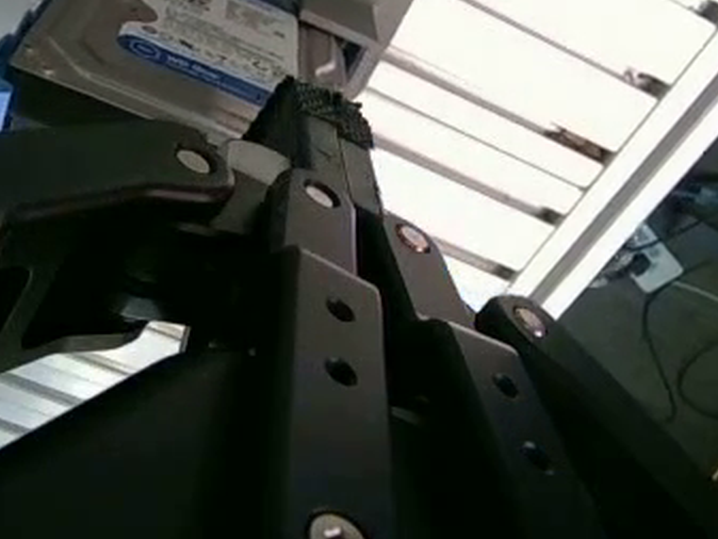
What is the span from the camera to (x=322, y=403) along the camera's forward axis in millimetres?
79

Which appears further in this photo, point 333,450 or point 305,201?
point 305,201

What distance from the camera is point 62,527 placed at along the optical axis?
0.207 ft

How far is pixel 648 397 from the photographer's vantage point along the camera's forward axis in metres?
1.72

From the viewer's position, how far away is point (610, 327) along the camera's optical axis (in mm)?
1618

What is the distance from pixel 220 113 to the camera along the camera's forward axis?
0.24 metres

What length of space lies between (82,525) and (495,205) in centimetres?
38.1

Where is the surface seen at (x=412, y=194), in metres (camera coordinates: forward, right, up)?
(0.424, 0.026, 0.037)

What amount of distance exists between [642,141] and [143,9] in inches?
9.95

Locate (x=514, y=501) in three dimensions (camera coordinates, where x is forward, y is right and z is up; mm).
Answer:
(80, 14, -20)

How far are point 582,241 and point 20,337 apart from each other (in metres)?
0.39

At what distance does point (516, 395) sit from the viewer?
0.322ft

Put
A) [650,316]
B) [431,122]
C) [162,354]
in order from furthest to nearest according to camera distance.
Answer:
[650,316] > [162,354] > [431,122]

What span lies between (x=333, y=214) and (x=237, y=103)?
0.446 feet

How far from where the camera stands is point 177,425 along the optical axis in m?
0.08

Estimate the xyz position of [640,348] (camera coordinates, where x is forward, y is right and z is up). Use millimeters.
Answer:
(1649, 512, -141)

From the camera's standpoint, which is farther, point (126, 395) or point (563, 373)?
point (563, 373)

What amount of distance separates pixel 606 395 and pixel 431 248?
0.03m

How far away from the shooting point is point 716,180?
1.39 metres

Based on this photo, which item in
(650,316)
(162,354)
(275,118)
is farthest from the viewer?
(650,316)

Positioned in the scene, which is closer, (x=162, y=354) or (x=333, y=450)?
(x=333, y=450)

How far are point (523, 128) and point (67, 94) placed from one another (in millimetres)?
248

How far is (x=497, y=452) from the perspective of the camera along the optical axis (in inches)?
3.37
